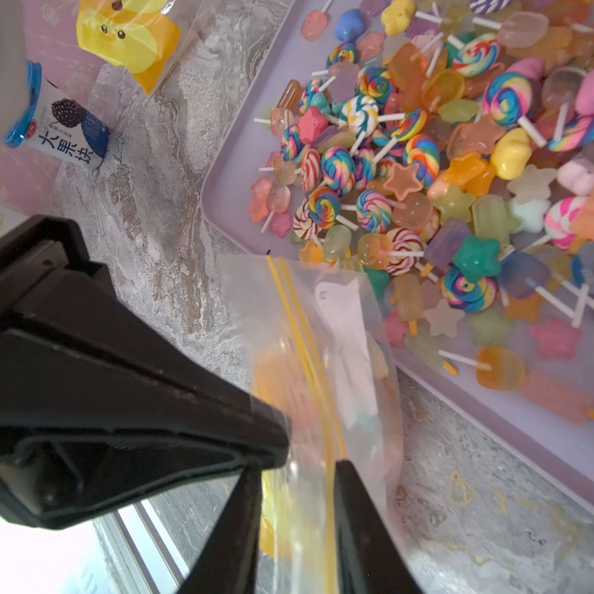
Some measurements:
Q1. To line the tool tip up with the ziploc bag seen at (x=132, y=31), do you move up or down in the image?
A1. Up.

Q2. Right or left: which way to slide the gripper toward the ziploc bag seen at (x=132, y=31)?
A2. Left.

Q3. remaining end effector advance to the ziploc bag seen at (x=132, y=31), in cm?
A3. 37.1cm.

